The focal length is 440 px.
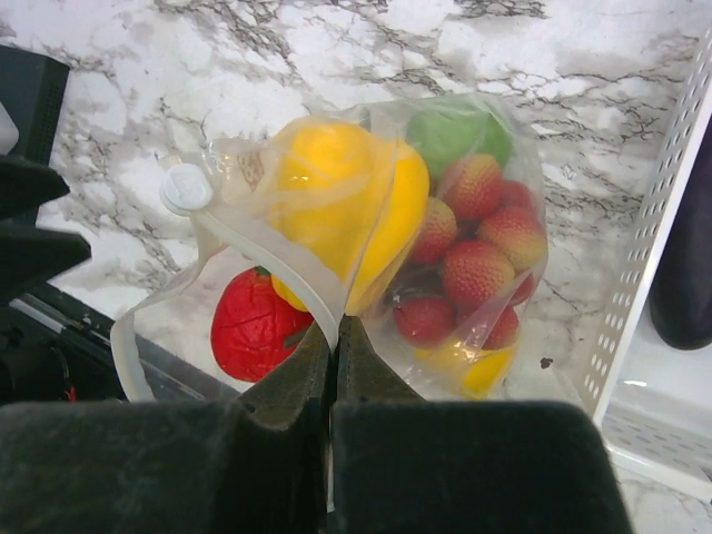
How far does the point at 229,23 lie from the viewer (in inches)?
15.39

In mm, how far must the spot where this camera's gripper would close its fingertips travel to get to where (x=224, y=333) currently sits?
114

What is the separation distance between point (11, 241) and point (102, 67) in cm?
37.6

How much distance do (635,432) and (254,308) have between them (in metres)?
0.261

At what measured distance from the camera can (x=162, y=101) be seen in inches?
16.21

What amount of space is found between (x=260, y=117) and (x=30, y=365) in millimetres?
315

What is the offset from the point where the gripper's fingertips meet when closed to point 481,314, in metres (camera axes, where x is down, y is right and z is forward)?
(0.004, 0.072, 0.088)

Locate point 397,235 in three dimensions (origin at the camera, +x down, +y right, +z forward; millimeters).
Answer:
(-16, 17, 196)

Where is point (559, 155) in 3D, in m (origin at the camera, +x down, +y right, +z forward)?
(-0.085, 0.147, 0.319)

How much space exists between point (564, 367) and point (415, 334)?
0.481 ft

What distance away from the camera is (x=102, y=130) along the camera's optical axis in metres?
0.432

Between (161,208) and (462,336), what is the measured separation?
0.314 meters

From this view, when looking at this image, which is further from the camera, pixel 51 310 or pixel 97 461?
pixel 51 310

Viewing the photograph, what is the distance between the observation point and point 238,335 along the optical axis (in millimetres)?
236

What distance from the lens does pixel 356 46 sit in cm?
35.9

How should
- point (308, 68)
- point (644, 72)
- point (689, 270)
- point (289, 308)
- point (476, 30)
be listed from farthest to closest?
point (308, 68), point (476, 30), point (644, 72), point (689, 270), point (289, 308)

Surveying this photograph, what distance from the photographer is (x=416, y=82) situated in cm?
34.6

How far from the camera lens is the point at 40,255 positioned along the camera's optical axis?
151mm

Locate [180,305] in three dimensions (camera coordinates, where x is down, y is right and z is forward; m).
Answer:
(0.033, -0.168, 0.409)

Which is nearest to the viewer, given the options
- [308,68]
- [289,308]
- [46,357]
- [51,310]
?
[289,308]

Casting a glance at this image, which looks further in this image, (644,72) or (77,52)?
(77,52)

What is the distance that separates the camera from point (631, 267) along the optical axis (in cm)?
27.4

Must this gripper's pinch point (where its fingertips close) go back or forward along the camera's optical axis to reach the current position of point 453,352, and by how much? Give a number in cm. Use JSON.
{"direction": "forward", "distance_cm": 9.9}

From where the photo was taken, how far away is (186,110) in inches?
15.94

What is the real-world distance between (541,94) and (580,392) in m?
0.221

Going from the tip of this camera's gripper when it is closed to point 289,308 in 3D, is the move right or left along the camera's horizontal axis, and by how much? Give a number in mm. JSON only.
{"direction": "left", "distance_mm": 31}

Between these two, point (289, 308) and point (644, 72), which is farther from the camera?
point (644, 72)
